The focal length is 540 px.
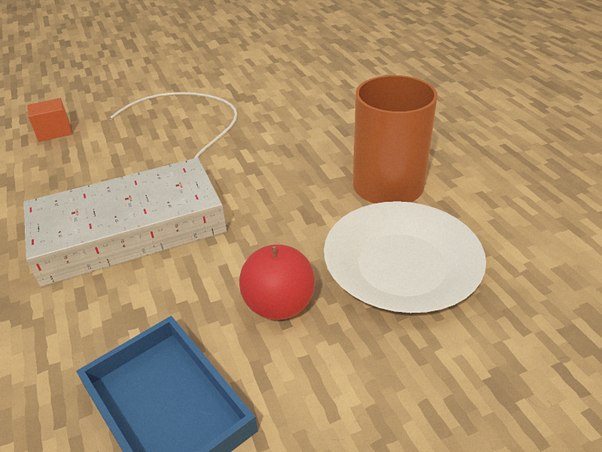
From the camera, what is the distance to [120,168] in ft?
2.06

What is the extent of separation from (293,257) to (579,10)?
83.2 centimetres

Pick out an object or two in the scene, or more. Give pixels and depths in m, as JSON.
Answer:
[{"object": "box", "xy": [120, 221], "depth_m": 0.500}, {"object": "block", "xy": [49, 120], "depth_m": 0.669}, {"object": "tray", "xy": [166, 395], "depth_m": 0.397}]

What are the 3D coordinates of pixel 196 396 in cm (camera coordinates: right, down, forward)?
(-7.7, 12.5, 39.6)

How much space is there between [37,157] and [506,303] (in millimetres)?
554

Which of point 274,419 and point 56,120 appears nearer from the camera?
point 274,419

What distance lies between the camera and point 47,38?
942 millimetres

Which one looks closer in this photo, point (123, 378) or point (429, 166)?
point (123, 378)

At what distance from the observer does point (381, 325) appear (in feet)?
1.45

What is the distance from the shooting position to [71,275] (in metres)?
0.49

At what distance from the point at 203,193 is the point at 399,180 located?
0.19m

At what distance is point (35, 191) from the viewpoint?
23.64 inches

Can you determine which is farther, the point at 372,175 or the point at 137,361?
the point at 372,175

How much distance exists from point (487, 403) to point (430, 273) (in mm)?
127

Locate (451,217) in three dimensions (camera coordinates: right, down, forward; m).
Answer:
(0.143, -0.008, 0.512)

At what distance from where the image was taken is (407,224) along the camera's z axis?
522 millimetres

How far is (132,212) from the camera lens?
1.667 ft

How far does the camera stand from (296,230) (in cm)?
53.5
